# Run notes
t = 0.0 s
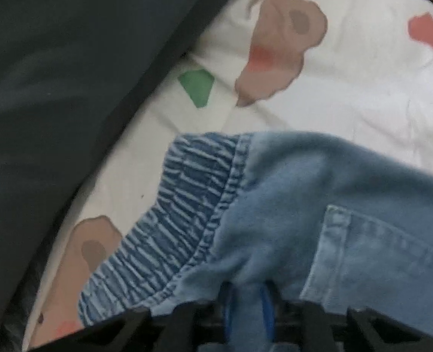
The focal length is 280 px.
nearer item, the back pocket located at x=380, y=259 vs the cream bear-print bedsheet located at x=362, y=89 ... back pocket
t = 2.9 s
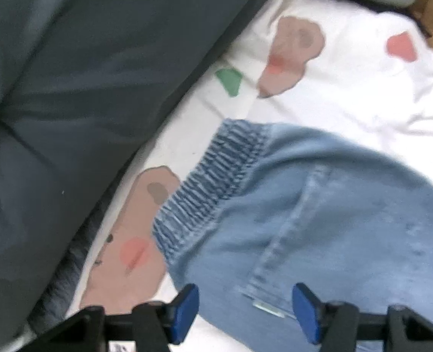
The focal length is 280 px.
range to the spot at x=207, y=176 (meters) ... 0.25
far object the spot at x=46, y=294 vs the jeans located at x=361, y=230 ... spot at x=46, y=294
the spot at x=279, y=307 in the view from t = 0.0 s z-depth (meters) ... 0.10
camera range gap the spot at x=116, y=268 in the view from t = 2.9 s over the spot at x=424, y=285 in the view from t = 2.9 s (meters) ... 0.09
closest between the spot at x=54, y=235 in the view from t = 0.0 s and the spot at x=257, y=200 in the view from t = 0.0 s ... spot at x=257, y=200 in the view from t = 0.0 s
